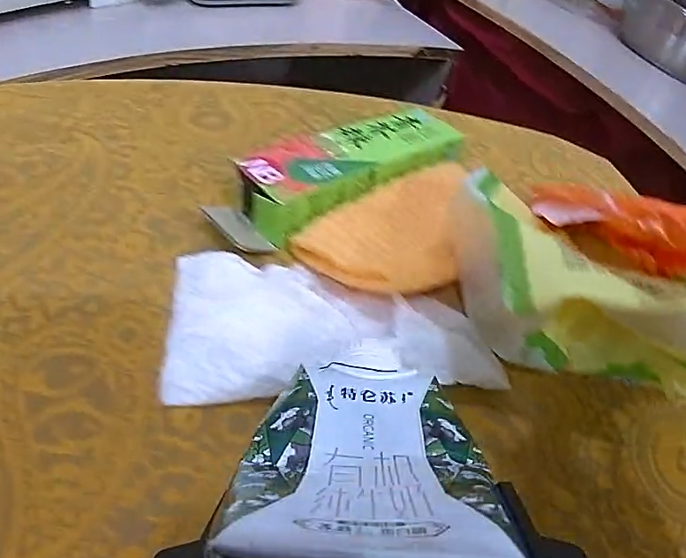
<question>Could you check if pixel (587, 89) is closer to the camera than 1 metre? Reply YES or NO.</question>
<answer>YES</answer>
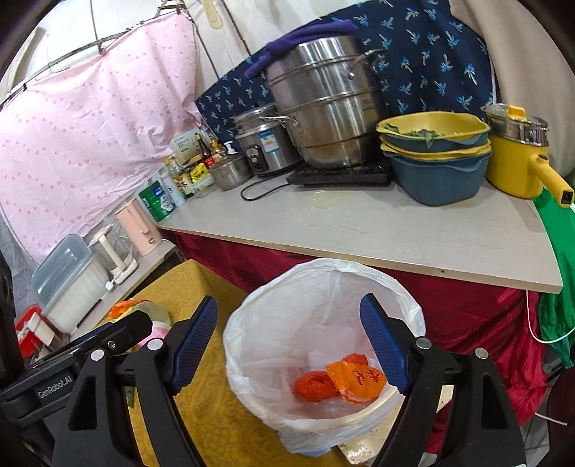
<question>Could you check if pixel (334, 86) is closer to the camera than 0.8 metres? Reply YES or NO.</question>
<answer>YES</answer>
